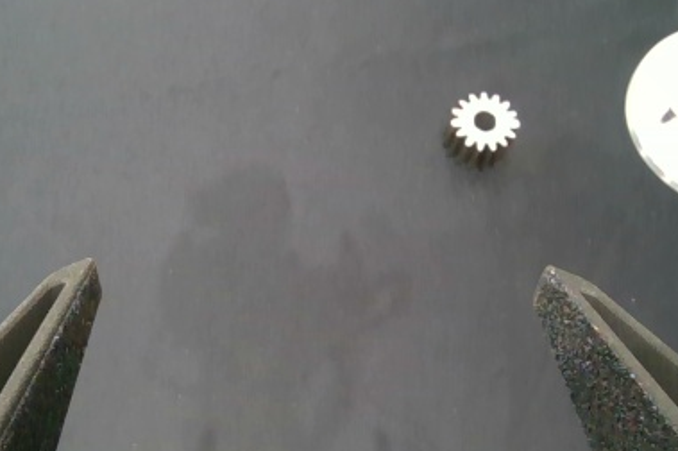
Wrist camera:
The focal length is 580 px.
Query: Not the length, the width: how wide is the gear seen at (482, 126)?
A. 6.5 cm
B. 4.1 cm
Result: B.
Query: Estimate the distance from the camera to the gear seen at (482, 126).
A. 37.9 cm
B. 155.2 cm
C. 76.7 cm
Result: A.
